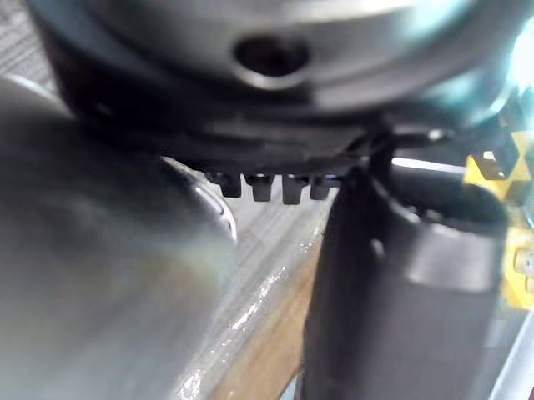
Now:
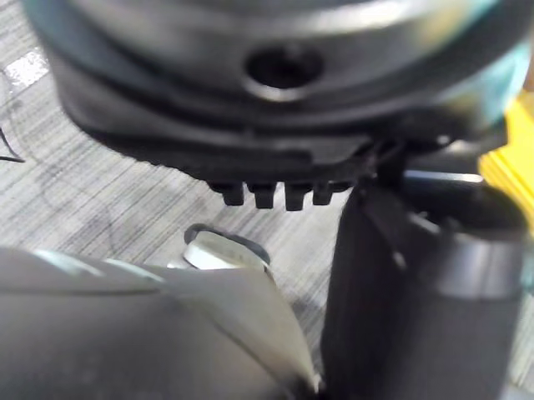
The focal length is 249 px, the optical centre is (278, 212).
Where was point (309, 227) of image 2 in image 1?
hidden
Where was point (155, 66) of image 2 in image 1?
moved
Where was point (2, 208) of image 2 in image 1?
out of view
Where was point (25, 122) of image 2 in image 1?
out of view
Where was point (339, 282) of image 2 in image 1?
on the gripper
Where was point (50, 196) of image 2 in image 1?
out of view
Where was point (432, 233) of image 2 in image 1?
on the gripper
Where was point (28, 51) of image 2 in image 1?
out of view
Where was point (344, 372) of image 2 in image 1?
on the gripper
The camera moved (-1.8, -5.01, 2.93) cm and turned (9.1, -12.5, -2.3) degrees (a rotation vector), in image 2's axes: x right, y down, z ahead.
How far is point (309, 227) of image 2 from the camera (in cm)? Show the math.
Match in image 1: hidden, so can't triangulate
Depth ≈ 62.7 cm
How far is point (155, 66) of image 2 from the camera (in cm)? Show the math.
Match in image 1: it moved, so can't triangulate
Depth ≈ 4.4 cm
